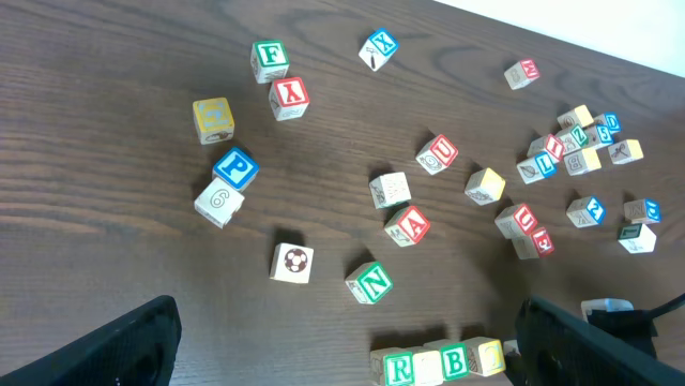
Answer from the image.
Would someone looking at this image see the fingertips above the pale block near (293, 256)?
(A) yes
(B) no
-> (B)
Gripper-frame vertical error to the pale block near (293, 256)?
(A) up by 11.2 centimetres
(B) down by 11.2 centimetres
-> (B)
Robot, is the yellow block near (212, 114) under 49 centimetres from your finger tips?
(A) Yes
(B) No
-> (A)
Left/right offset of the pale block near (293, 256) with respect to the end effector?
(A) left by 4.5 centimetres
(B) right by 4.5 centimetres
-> (A)
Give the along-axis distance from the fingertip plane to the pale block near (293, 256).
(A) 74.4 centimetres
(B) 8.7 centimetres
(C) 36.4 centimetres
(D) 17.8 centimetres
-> (D)
